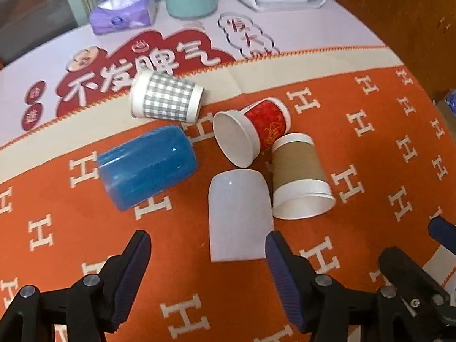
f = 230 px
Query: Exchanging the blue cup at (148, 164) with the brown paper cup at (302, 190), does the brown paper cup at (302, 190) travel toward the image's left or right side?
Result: left
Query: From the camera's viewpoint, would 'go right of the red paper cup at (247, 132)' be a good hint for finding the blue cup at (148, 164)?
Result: no
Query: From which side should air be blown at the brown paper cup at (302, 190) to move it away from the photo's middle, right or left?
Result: left
